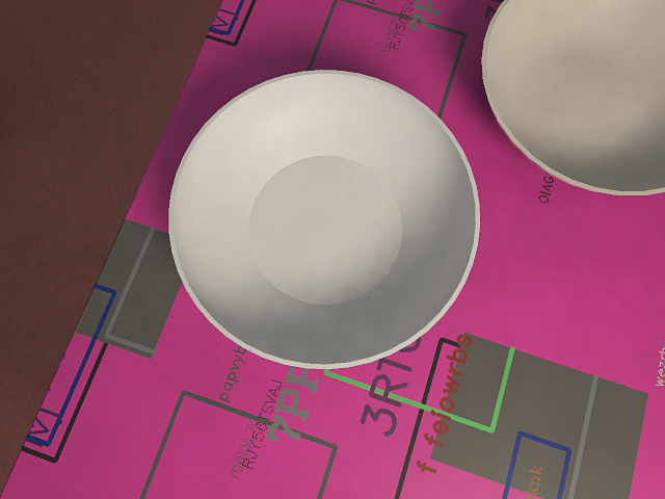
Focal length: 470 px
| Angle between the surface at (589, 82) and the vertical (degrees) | 90° |
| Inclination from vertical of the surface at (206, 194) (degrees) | 44° |
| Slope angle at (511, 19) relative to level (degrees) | 52° |
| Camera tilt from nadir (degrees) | 13° |
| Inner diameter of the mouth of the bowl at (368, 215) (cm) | 19cm |
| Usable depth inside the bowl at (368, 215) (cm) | 4cm |
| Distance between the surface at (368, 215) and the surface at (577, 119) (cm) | 17cm |
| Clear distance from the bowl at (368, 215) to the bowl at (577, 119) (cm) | 4cm |
